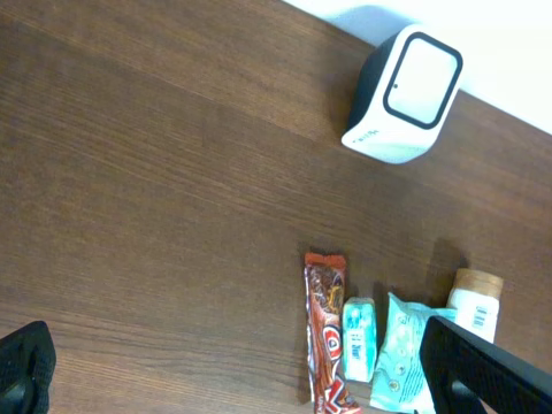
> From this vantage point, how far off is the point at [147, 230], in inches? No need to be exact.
Roughly 14 in.
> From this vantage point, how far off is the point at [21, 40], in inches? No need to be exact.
Roughly 13 in.
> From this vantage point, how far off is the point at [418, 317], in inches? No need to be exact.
Roughly 17 in.
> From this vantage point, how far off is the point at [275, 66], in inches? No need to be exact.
Roughly 17 in.
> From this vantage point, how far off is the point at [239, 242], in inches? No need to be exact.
Roughly 15 in.
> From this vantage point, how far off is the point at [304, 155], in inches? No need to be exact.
Roughly 17 in.
